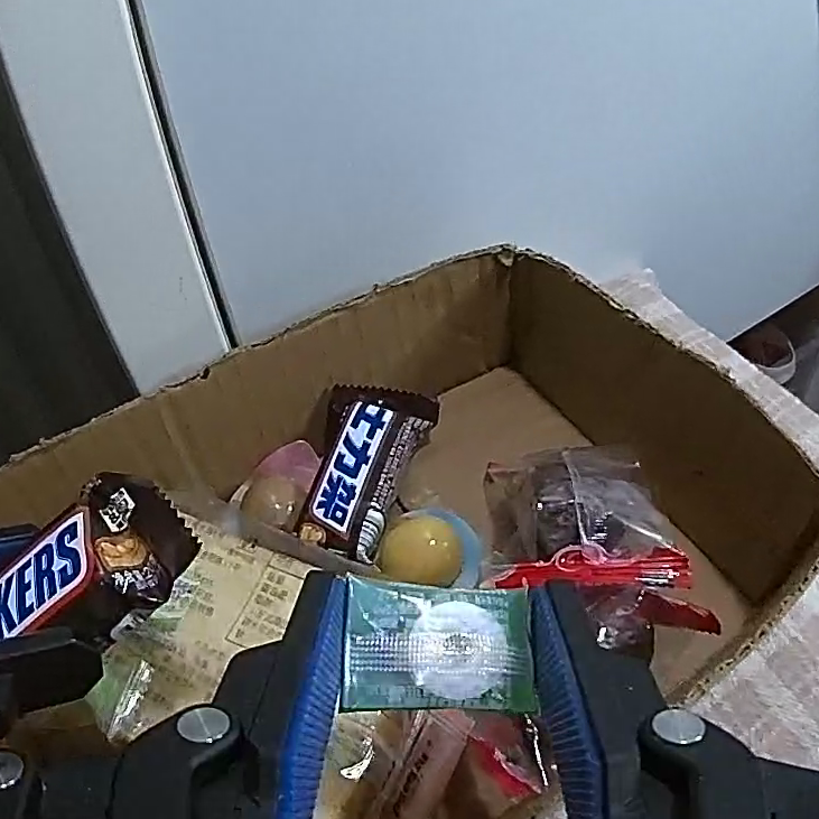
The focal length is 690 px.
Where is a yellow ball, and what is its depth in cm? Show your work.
Pixel: (422, 549)
Endpoints: (381, 542), (462, 555)
Span in pixels = √((462 - 381)² + (555 - 542)²) = 82 px
Actual span ≈ 2.6 cm
Depth = focal length · actual span / span in pixels = 690 · 2.6 / 82 = 21.9 cm
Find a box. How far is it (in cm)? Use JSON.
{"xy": [528, 356], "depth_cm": 28.2}
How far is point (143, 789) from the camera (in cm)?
6.3
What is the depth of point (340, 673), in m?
0.107
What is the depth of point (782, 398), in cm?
27.6
